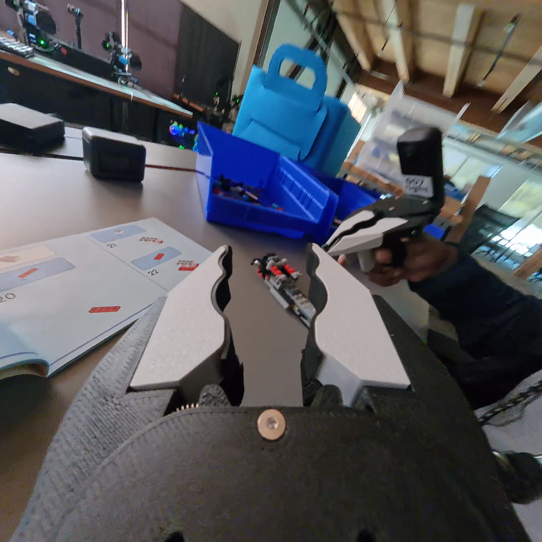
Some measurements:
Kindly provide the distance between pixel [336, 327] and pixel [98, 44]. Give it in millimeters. 4198 millimeters
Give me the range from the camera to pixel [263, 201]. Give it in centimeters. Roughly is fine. 56 centimeters
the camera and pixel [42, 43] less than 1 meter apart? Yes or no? No
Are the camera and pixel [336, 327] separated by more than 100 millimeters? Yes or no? No
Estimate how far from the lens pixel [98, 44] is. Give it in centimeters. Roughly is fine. 264 centimeters
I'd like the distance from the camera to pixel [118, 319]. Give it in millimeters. 181 millimeters
